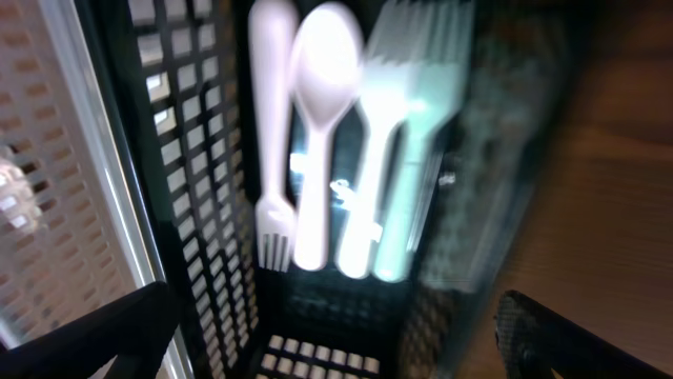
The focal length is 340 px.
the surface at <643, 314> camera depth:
20 centimetres
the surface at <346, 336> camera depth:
26 centimetres
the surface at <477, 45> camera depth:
15 centimetres
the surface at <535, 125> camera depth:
16 centimetres
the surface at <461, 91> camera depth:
15 centimetres
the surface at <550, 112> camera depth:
16 centimetres
